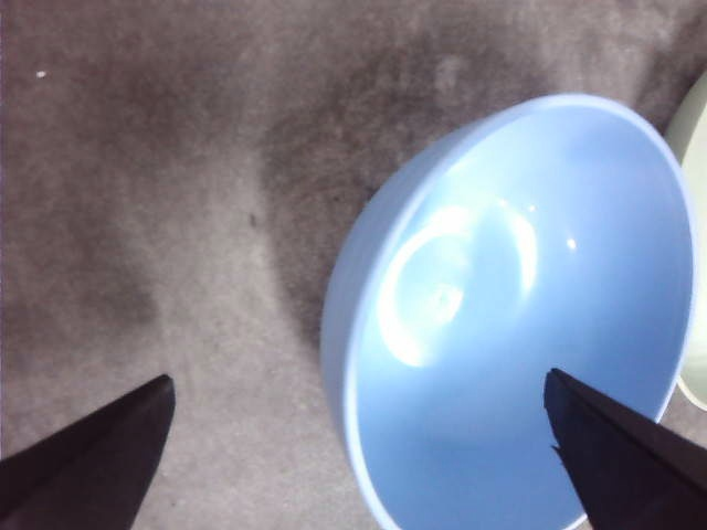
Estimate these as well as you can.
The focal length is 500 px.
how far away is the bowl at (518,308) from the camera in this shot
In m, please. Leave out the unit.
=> 0.200
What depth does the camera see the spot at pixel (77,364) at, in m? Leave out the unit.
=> 0.137
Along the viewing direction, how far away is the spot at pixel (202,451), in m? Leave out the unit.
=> 0.159
